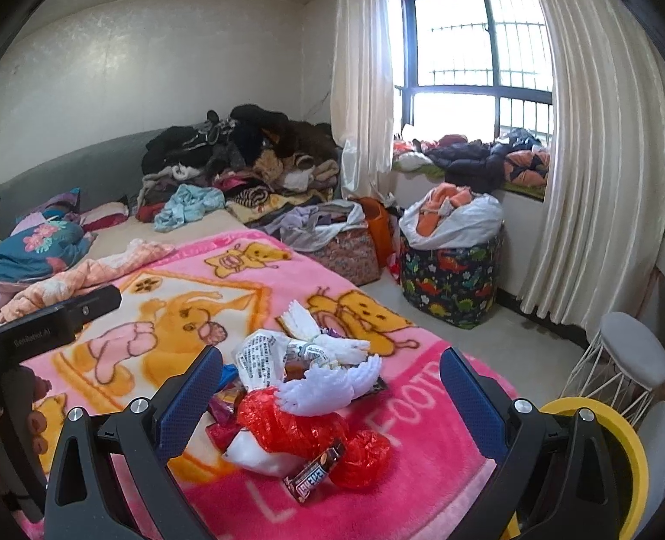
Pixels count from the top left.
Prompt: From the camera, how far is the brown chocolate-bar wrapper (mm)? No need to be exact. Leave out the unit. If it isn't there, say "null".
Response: 167

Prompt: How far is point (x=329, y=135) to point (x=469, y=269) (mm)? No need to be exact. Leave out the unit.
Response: 1487

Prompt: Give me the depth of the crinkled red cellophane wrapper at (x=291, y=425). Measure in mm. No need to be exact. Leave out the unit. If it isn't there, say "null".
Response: 187

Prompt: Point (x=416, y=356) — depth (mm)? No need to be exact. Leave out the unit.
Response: 357

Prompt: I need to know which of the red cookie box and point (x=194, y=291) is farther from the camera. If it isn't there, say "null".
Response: null

